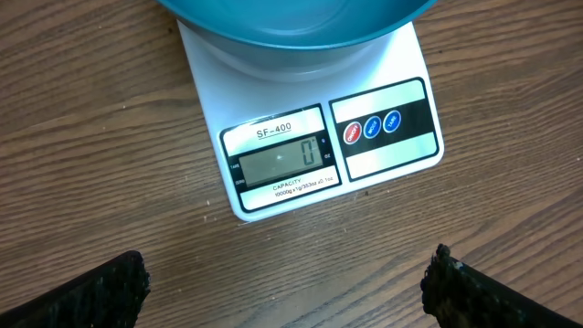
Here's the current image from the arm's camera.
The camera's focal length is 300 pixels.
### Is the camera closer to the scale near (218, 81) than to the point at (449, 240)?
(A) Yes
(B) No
A

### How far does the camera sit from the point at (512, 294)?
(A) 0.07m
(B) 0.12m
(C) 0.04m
A

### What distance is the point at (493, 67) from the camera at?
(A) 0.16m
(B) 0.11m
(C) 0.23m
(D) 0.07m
C

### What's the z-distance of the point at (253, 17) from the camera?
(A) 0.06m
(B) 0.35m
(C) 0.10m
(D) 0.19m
D

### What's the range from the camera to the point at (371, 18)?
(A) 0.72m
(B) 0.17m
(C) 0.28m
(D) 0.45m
B

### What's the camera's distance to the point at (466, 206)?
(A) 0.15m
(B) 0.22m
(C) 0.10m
B

